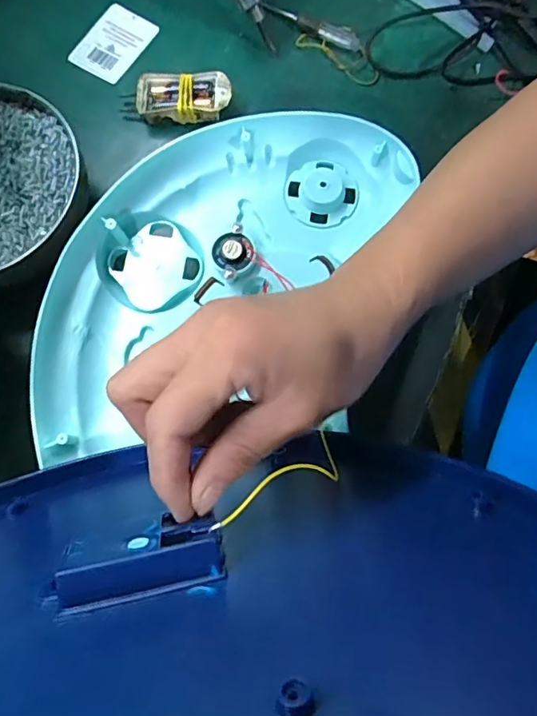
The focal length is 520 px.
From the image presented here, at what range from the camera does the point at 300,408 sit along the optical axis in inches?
8.38

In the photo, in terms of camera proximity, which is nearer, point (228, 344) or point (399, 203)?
point (228, 344)

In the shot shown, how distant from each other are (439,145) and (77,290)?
315 millimetres

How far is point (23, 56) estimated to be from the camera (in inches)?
16.78

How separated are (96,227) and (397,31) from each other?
0.992ft

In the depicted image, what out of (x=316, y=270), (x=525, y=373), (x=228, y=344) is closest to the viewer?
(x=228, y=344)

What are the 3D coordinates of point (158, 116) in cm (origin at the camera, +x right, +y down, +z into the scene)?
(-8.8, -19.6, 40.8)

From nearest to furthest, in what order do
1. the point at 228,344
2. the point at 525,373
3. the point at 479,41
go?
1. the point at 228,344
2. the point at 525,373
3. the point at 479,41

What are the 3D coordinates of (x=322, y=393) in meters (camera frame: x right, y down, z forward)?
(0.022, 0.014, 0.211)

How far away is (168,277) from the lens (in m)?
0.363

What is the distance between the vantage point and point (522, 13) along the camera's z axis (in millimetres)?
402

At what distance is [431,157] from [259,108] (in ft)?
0.499

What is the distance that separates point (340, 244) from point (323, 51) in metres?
0.191

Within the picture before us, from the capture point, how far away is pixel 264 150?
0.364 metres

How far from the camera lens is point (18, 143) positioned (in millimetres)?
351

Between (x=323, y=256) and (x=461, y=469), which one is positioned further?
(x=323, y=256)

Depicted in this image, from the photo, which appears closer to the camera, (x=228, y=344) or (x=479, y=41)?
(x=228, y=344)

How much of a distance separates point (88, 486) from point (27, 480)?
0.031 m

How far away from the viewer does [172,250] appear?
0.367 m

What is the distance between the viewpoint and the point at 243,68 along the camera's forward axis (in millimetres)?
420

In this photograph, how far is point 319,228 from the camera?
0.368m

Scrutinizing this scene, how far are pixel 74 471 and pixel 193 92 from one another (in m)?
0.299

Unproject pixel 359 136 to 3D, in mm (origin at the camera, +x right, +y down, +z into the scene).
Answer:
(64, -157, 351)
